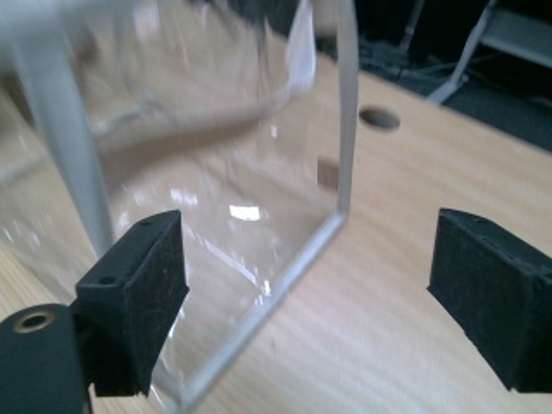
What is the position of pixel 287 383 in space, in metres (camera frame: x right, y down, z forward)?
(0.007, 0.110, 0.232)

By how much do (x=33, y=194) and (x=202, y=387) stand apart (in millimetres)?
212

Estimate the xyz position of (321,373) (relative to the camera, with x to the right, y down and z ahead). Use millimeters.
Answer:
(29, 106, 238)

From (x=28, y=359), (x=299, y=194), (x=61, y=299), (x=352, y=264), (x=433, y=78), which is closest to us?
(x=28, y=359)

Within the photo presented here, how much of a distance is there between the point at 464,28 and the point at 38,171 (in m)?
2.09

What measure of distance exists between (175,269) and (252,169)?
0.872 feet

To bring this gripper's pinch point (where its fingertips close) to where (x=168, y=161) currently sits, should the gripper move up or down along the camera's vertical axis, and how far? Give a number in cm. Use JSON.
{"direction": "up", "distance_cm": 4.9}

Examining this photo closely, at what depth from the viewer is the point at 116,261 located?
7.4 centimetres

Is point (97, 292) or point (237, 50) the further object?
point (237, 50)

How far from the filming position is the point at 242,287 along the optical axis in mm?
270

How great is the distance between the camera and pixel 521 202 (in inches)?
14.48

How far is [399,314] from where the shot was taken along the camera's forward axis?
27.0cm

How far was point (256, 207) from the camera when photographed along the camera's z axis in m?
0.32

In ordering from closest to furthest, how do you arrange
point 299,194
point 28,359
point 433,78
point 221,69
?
point 28,359, point 299,194, point 221,69, point 433,78

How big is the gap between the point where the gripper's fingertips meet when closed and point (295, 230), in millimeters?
199

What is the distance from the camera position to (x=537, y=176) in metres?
0.40

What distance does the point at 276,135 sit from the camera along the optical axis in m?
0.40

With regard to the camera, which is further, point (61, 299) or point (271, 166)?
point (271, 166)

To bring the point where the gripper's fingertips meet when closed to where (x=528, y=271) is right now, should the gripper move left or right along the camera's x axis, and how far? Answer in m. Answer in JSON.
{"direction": "right", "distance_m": 0.037}

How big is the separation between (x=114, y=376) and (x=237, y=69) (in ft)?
1.51

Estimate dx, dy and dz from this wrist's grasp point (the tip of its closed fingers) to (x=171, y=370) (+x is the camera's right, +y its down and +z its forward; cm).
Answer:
(-7.3, 9.4, 11.7)

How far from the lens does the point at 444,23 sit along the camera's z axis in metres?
1.89

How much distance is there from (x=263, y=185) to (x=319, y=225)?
0.07 metres

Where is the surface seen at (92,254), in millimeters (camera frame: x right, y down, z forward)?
(-136, 35, 276)

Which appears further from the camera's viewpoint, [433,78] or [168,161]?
[433,78]

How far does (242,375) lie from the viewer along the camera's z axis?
23.3 centimetres

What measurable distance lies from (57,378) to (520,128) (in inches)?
81.67
